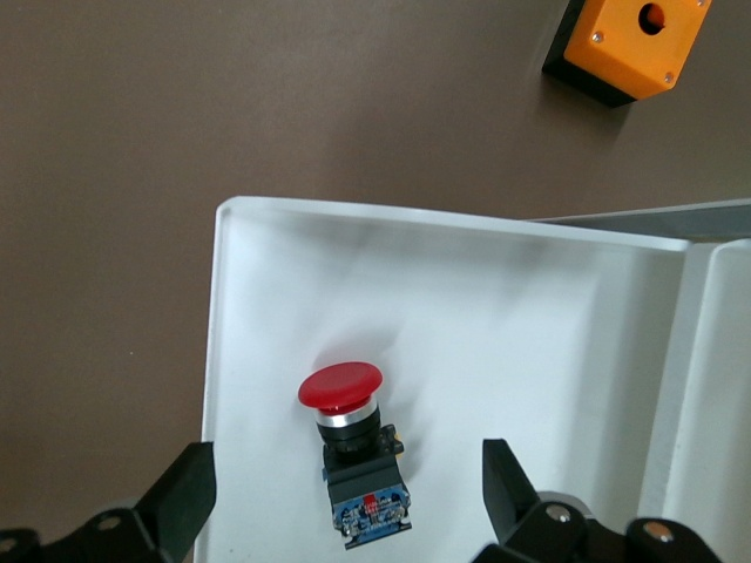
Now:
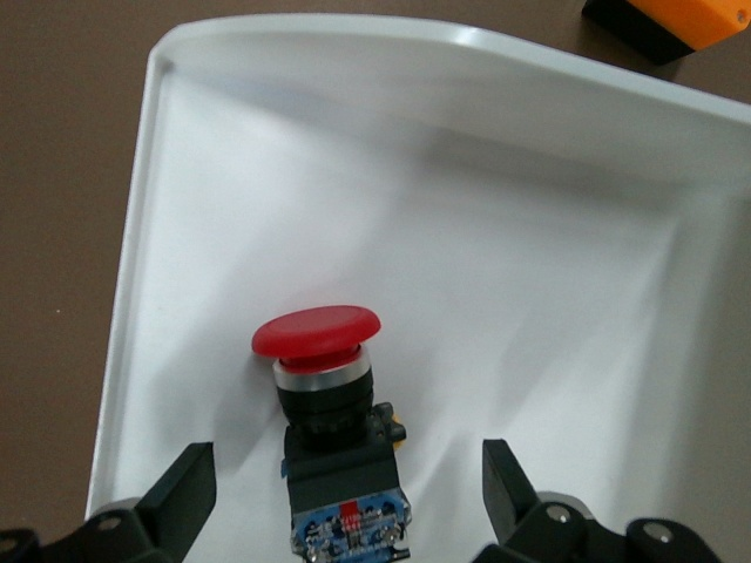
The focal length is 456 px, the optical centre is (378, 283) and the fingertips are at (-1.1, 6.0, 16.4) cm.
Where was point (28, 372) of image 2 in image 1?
[114, 402]
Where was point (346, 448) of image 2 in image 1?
[365, 460]
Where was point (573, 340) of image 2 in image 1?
[526, 364]
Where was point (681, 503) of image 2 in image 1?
[612, 473]
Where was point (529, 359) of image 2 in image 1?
[494, 382]
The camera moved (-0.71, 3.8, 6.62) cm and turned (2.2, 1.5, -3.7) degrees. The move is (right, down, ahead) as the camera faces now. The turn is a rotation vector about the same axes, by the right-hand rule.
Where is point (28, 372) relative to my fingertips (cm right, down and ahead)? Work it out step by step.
In image 1: (114, 402)
Lens distortion: small
With the camera's turn undone = (114, 402) rotated by (-2.2, -1.5, 3.7) degrees = (87, 405)
Parallax in x = 87 - 28 = 59 px
Pixels from centre = 87 - 378 = -291 px
Depth = (focal length * move right - pixels from centre * move ahead) / parallax = (456 * (-0.71) - (-291) * 6.62) / 59 = (-323.76 - (-1926.42)) / 59 = 1602.66 / 59 = 27.2 cm
Right of the camera ≈ -21.1 cm
Down from the camera ≈ 5.4 cm
From the fingertips = (right, down, depth) - fingertips = (-21.1, 5.4, 27.2) - (-1.1, 6.0, 16.4) = (-20.0, -0.6, 10.8) cm
Between the fingers? no
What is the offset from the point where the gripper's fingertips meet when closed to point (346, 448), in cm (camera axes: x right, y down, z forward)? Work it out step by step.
In image 1: (365, 460)
Lens distortion: small
With the camera's turn undone = (365, 460) rotated by (-2.2, -1.5, 3.7) degrees = (341, 479)
Parallax in y = 479 - 448 = 31 px
Pixels from centre = 479 - 283 = 196 px
Depth = (focal length * move down - pixels from centre * move ahead) / parallax = (456 * 3.8 - 196 * 6.62) / 31 = (1732.8 - 1297.52) / 31 = 435.28 / 31 = 14.0 cm
Right of the camera = (x - centre x) * depth / focal length = (346 - 378) * 14.0 / 456 = -1.0 cm
Down from the camera = (y - centre y) * depth / focal length = (448 - 283) * 14.0 / 456 = 5.1 cm
From the fingertips = (right, down, depth) - fingertips = (-1.0, 5.1, 14.0) - (-1.1, 6.0, 16.4) = (0.1, -0.9, -2.4) cm
Between the fingers? maybe
